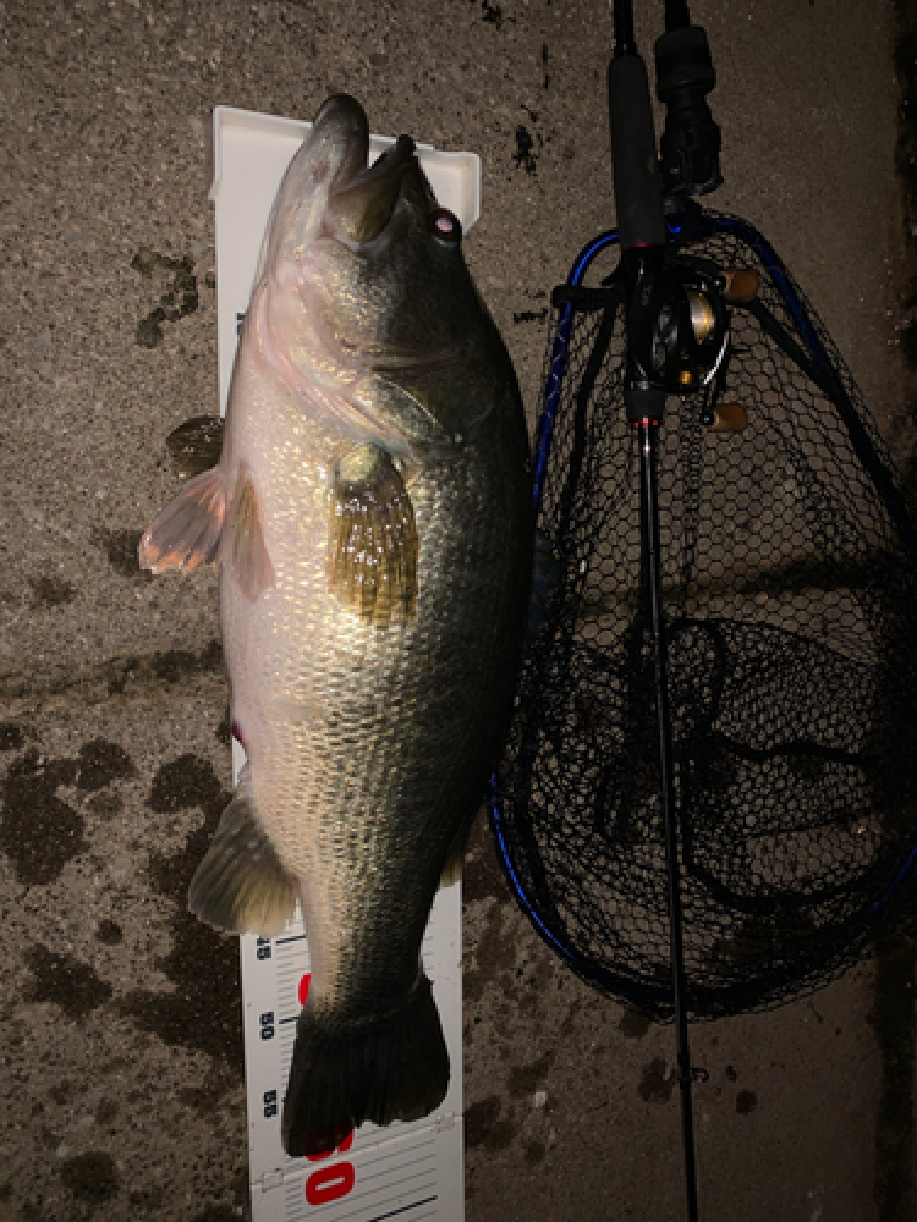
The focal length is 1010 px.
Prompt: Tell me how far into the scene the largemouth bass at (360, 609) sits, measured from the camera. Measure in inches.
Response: 20 in

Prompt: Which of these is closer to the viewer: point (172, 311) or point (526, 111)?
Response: point (172, 311)

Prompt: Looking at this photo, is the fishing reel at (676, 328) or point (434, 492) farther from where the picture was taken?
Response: the fishing reel at (676, 328)

